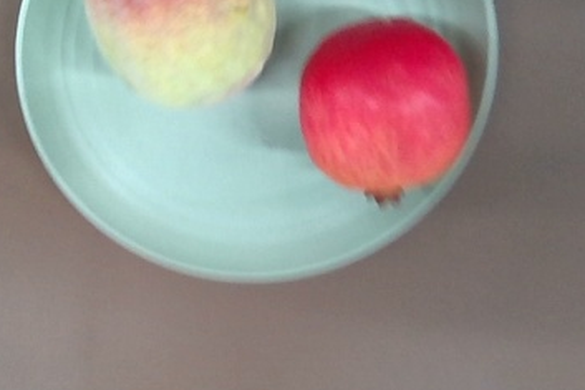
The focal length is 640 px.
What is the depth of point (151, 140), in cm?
34.1
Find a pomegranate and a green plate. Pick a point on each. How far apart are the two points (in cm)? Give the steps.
Pomegranate: pixel (385, 108), depth ≈ 25.7 cm
Green plate: pixel (183, 219), depth ≈ 36.1 cm
Difference across the image ≈ 9.9 cm
Depth difference = 36.1 − 25.7 = 10.4 cm
Total distance = √(difference across the image² + depth difference²) = √(9.9² + 10.4²) = 14.4 cm
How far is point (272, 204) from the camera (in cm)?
36.0
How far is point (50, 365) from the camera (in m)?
0.436
